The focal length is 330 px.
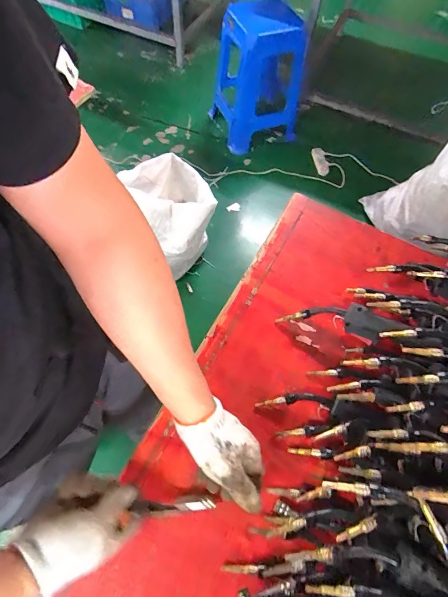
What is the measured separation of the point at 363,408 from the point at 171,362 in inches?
12.91

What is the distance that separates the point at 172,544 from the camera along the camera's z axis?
0.458 m

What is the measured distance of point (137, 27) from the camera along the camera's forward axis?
218.2cm

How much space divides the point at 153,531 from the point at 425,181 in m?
1.385

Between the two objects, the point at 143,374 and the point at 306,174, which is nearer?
the point at 143,374

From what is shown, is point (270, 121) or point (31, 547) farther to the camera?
point (270, 121)

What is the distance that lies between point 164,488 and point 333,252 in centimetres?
51.0

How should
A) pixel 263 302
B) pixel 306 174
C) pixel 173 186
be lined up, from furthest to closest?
pixel 306 174 > pixel 173 186 > pixel 263 302

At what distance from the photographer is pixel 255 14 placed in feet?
4.731

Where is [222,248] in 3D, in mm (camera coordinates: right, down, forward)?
(-9, -231, 1545)

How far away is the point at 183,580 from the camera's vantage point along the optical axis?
0.439 metres

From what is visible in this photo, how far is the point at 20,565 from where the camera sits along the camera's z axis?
33.8cm

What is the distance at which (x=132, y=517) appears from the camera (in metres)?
0.422

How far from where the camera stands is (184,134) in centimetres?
186.2

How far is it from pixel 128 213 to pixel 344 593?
17.33 inches

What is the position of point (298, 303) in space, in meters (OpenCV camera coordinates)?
(0.138, 0.010, 0.619)

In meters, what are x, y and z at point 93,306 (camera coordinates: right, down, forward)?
(-0.135, 0.008, 0.346)

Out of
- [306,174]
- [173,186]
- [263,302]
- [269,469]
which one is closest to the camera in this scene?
[269,469]

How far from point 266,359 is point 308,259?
0.734ft

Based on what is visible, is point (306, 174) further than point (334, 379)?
Yes

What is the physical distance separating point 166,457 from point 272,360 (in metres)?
0.228

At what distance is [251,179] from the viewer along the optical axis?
1.681m

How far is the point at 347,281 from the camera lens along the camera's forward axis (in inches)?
24.98
